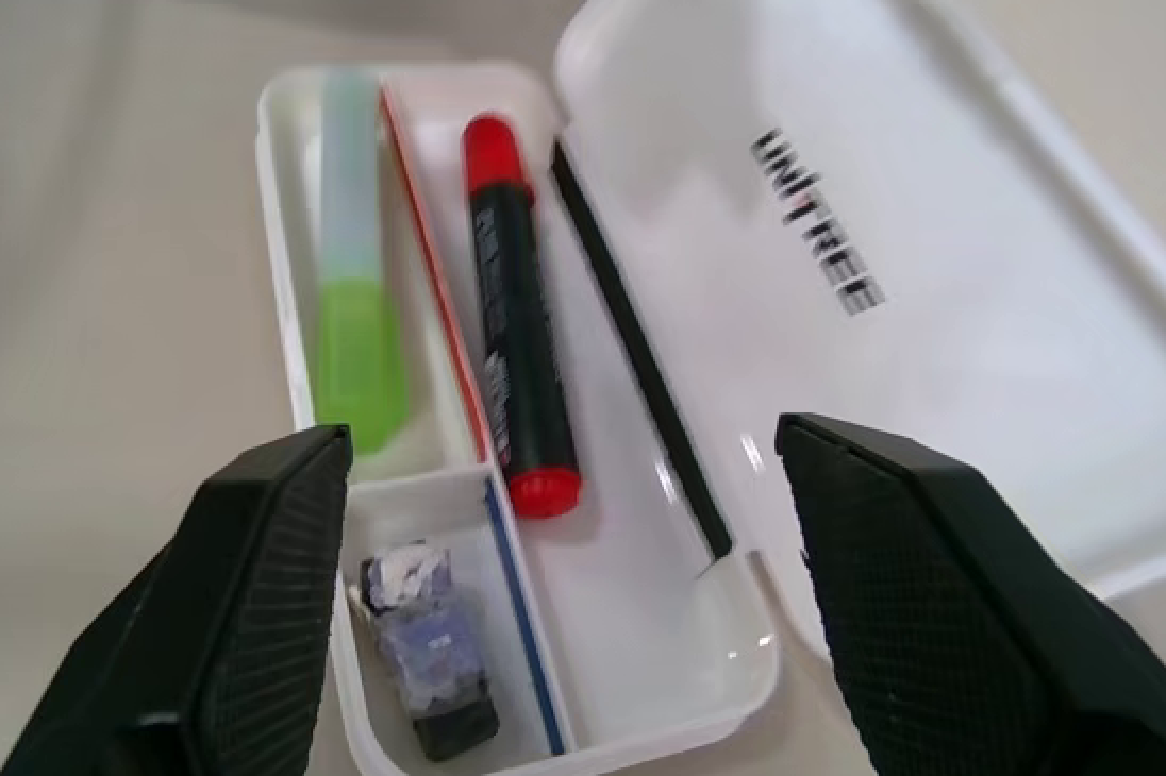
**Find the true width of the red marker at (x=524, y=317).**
0.7 in

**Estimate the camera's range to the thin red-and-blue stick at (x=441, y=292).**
8.4 in

